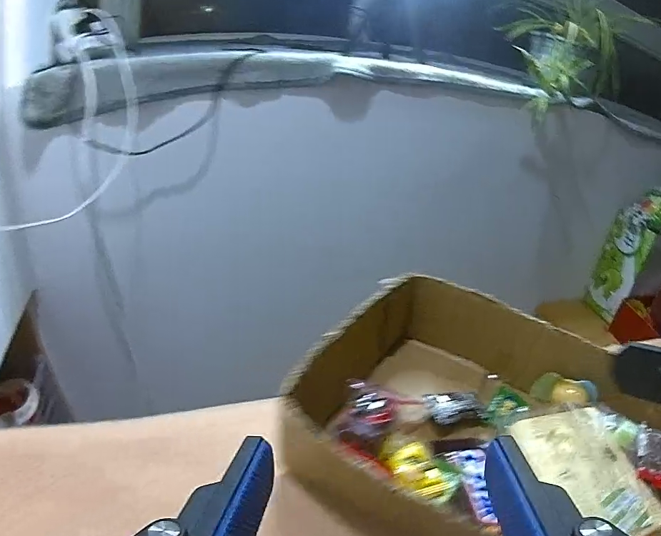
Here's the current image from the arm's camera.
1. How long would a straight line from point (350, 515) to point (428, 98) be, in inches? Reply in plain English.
I get 22.0 in.
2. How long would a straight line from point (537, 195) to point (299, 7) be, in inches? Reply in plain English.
I get 36.2 in.
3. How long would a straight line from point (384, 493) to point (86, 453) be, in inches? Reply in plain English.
I get 7.4 in.
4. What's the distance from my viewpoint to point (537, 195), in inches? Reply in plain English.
Its depth is about 28.7 in.
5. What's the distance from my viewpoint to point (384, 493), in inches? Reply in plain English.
It's 7.0 in away.
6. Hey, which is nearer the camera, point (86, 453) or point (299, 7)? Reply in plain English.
point (86, 453)
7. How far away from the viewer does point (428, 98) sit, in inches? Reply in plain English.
About 23.6 in.
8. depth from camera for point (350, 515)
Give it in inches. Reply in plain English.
Close to 8.5 in.
